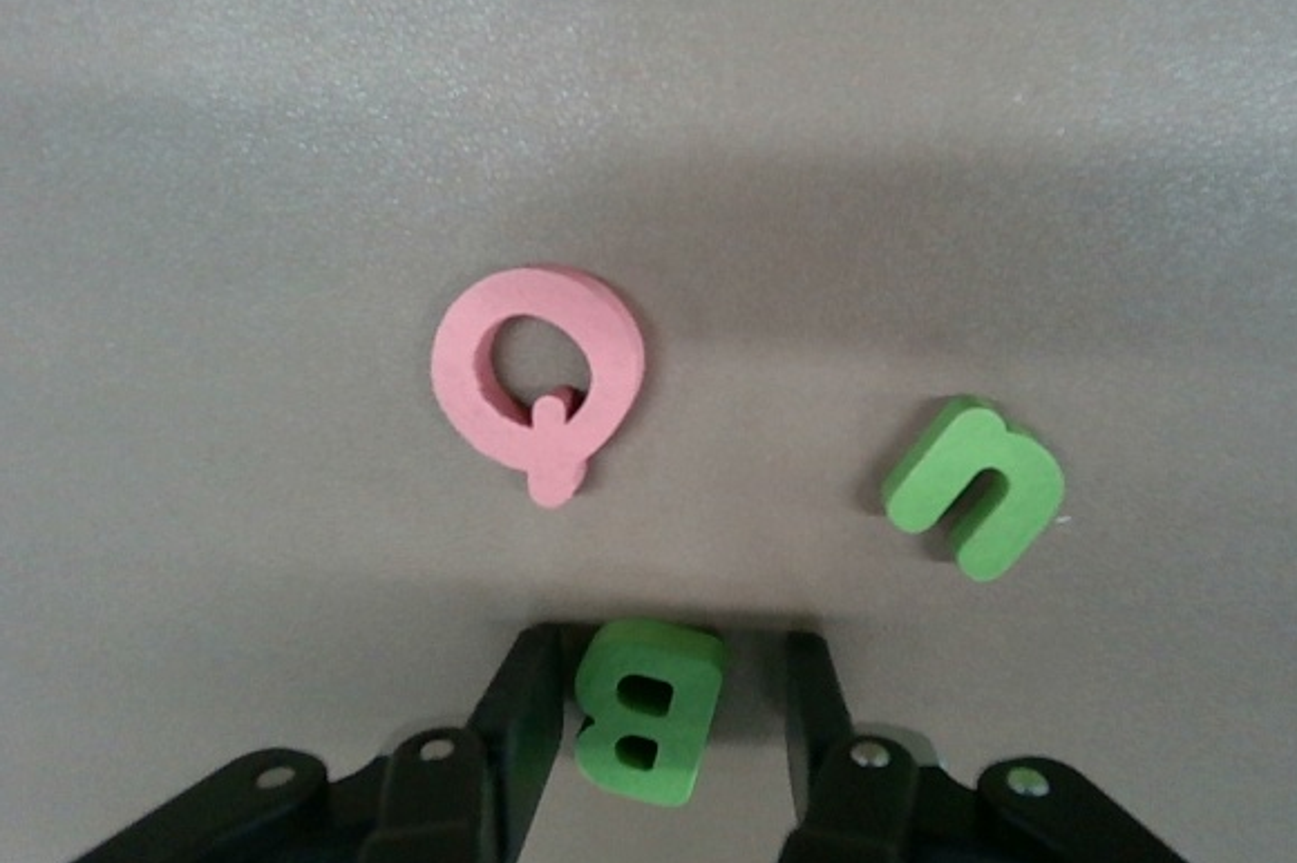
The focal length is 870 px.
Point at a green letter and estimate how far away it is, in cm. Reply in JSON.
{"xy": [649, 676], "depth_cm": 15.7}
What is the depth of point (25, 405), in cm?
15.0
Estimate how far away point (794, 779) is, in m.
0.147
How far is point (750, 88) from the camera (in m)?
0.132
